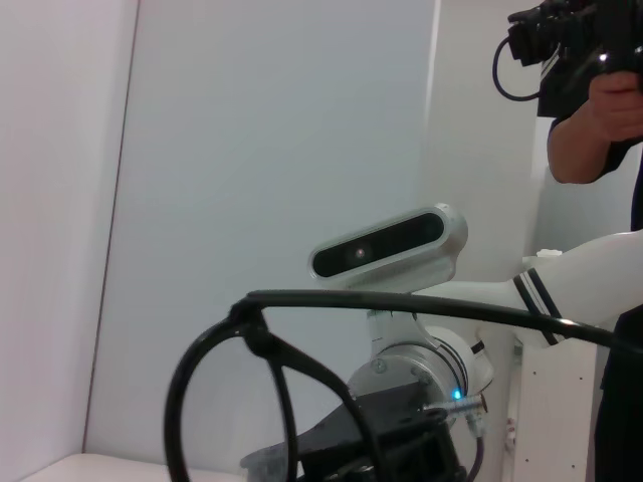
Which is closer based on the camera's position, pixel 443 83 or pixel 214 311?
pixel 214 311

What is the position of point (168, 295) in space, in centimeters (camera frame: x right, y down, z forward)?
(-18.8, 6.7, 78.6)

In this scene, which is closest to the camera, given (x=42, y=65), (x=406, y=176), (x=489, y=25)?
(x=42, y=65)

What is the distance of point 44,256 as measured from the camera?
66.3 cm

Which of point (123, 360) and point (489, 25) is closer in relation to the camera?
point (123, 360)

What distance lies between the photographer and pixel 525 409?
1736 mm

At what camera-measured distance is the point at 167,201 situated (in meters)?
0.79

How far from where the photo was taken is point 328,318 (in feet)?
2.49

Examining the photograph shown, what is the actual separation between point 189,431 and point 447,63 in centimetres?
129.7

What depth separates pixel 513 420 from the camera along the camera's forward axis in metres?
1.75

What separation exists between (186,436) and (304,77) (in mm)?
477

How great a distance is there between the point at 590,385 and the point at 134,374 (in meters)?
1.38

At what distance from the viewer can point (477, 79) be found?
1692 mm

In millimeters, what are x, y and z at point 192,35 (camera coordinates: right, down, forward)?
(-160, -273, 807)

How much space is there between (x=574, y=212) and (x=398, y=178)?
4.850ft

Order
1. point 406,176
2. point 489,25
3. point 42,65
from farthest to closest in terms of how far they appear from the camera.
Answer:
1. point 489,25
2. point 406,176
3. point 42,65

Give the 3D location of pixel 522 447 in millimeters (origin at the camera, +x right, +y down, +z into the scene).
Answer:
(582, 572, 1730)

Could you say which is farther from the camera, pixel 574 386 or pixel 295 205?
pixel 574 386

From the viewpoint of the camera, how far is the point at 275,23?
2.595 ft

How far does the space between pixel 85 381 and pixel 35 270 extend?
19.8 cm

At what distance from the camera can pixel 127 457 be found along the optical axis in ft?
2.56

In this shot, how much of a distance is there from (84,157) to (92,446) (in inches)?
14.42

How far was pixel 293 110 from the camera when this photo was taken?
30.65 inches
